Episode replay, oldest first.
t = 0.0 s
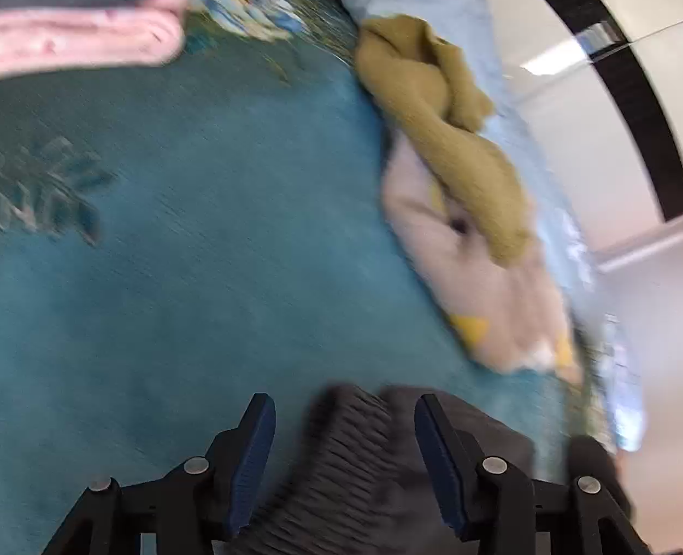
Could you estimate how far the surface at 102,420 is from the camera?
0.108 meters

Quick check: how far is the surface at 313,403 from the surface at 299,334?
0.042 meters

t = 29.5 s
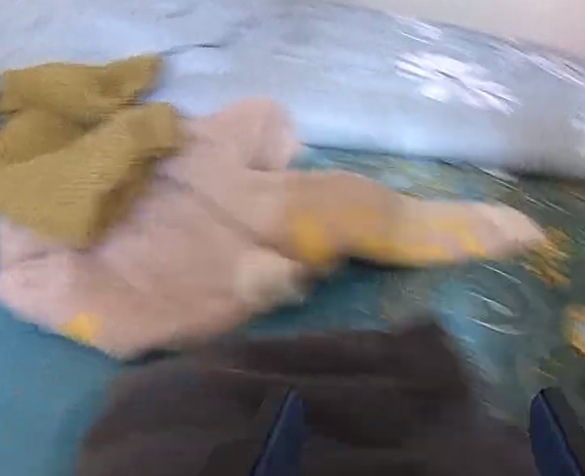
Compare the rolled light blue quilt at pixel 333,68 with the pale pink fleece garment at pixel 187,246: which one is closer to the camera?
the pale pink fleece garment

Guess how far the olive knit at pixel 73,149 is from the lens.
0.456 meters

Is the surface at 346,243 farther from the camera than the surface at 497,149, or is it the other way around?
the surface at 497,149

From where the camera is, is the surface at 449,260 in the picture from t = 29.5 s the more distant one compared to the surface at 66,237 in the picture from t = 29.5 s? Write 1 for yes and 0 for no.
1

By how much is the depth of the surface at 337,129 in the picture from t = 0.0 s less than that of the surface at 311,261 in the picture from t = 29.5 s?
0.080 meters

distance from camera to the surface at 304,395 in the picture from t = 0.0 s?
0.181 meters

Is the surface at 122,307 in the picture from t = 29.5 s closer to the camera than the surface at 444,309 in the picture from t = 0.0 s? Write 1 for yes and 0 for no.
0

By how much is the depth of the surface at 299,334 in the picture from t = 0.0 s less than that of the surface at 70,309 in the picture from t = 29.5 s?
0.162 meters

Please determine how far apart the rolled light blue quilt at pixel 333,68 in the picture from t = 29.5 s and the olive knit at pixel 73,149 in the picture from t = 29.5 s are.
0.459 meters

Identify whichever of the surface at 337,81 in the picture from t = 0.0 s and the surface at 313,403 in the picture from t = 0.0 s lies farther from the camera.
the surface at 337,81 in the picture from t = 0.0 s

